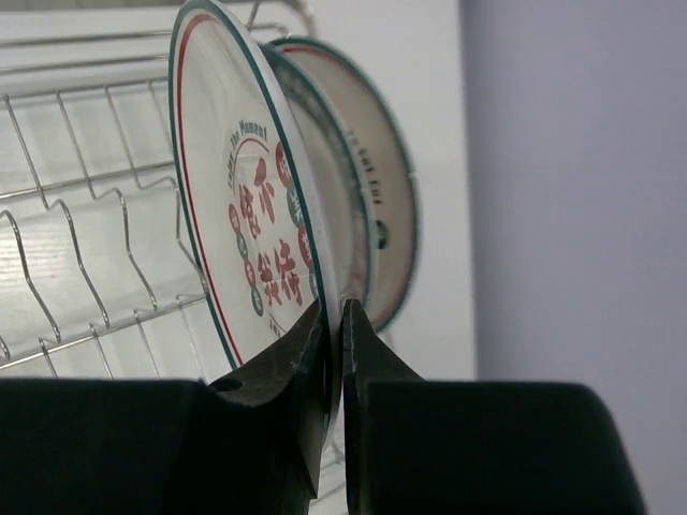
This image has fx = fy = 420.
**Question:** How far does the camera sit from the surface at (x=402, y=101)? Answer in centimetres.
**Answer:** 43.2 cm

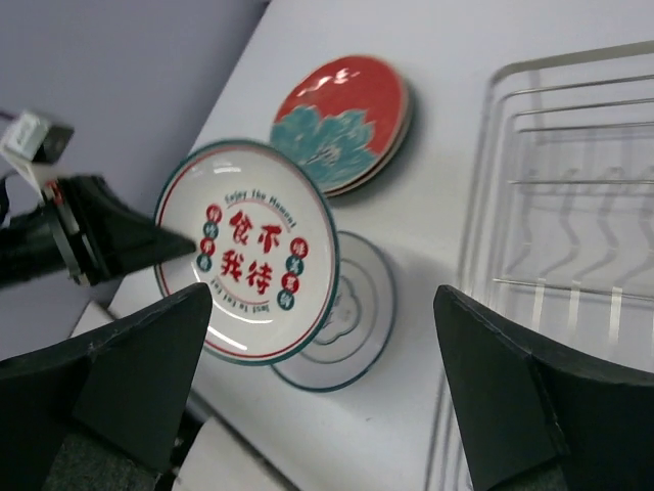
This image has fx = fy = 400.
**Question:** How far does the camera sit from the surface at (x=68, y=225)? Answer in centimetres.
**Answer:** 33.6 cm

